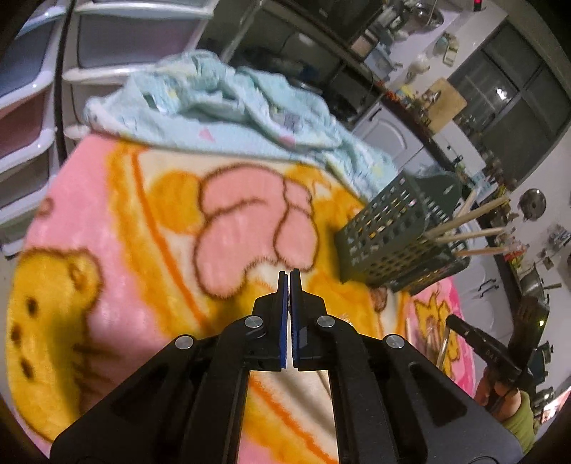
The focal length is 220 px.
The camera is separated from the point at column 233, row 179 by 0.230 metres.
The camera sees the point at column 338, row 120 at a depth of 1.204 metres.
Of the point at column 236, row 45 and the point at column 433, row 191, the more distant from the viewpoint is the point at column 236, row 45.
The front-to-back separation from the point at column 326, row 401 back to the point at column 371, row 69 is 0.782 metres.
